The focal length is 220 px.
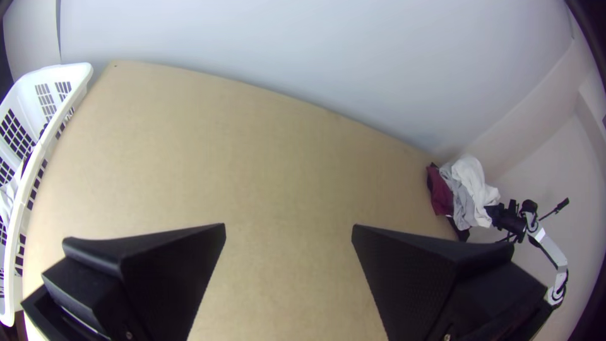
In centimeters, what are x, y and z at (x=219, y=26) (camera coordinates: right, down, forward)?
(-17.1, -37.3, 43.8)

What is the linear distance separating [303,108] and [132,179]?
0.418 metres

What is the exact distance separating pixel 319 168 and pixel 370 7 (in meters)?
0.428

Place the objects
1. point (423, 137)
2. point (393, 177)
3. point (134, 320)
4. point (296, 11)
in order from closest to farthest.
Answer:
point (134, 320) → point (296, 11) → point (393, 177) → point (423, 137)

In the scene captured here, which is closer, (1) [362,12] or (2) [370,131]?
(1) [362,12]

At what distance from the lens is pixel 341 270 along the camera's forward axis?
0.353 m

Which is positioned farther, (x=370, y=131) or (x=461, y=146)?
(x=461, y=146)

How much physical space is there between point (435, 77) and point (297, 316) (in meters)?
0.782

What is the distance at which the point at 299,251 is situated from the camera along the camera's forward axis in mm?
339

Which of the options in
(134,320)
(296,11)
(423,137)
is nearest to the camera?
(134,320)

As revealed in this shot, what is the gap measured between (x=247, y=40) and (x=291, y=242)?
490 millimetres

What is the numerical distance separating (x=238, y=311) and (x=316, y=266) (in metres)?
0.148

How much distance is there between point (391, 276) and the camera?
0.069 meters

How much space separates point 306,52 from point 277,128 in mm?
250

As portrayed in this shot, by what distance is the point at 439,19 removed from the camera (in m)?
0.376

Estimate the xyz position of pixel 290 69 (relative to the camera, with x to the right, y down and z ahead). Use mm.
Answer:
(7, -297, 568)

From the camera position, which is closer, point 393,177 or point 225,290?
point 225,290

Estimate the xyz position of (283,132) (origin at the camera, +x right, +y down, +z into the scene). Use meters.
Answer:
(-0.010, -0.089, 0.456)

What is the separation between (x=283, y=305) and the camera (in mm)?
282

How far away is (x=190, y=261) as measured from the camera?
7.3 centimetres

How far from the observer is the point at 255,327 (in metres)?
0.249

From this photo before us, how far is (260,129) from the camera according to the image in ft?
1.416

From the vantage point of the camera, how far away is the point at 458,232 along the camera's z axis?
0.592 meters
